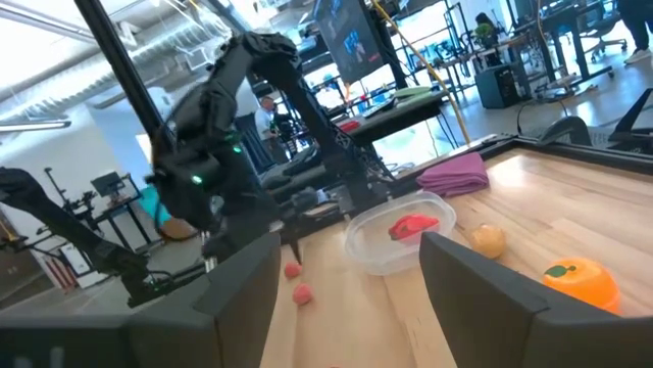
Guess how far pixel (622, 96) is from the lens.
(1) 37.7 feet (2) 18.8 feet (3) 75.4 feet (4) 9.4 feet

(4) 9.4 feet

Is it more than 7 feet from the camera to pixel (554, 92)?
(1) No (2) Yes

(2) Yes

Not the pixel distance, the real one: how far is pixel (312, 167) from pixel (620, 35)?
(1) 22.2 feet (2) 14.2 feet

(2) 14.2 feet

